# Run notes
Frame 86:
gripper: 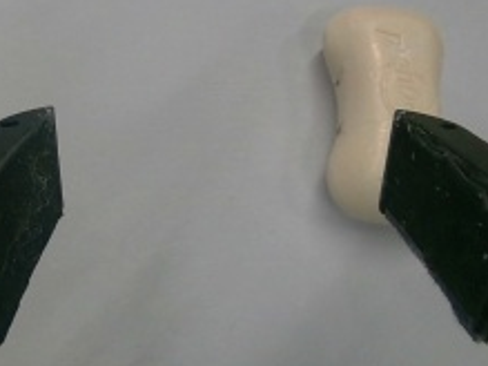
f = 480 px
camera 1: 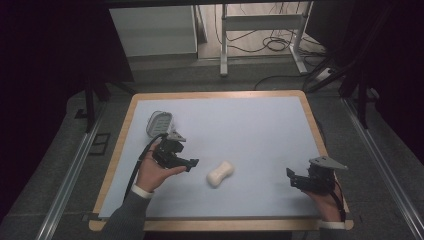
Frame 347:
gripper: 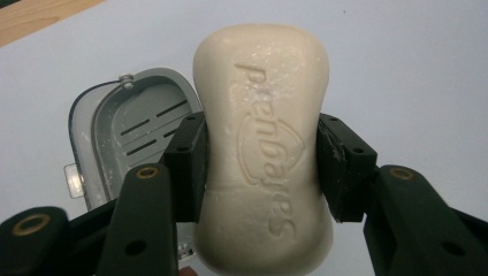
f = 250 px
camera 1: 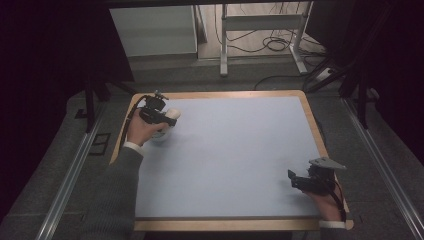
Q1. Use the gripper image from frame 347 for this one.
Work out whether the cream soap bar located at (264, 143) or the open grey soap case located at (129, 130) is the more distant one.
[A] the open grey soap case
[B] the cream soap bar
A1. [A]

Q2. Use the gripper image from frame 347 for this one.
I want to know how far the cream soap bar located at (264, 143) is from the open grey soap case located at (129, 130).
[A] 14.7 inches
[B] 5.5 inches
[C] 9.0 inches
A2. [B]

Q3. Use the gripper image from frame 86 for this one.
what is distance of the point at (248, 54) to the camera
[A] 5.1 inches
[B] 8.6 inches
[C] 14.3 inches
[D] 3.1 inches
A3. [B]

